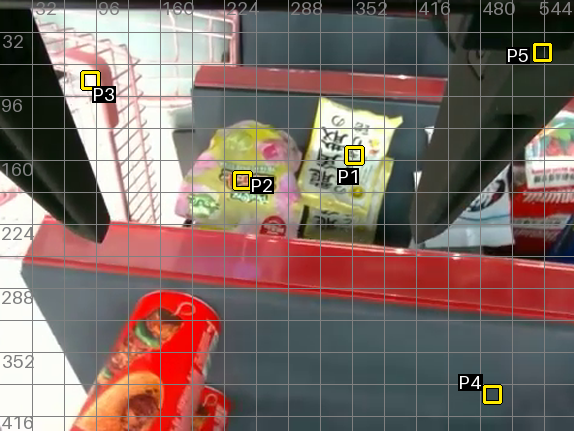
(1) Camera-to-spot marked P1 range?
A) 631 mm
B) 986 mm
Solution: A) 631 mm
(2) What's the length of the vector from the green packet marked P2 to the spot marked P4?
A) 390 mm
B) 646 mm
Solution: A) 390 mm
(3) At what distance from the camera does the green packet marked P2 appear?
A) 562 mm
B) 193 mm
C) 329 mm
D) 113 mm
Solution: A) 562 mm
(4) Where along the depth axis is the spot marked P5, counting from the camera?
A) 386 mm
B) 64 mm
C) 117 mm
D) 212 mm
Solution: B) 64 mm
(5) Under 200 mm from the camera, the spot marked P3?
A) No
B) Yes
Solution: A) No
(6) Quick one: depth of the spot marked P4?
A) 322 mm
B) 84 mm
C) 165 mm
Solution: A) 322 mm
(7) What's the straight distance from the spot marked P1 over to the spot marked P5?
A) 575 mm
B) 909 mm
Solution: A) 575 mm
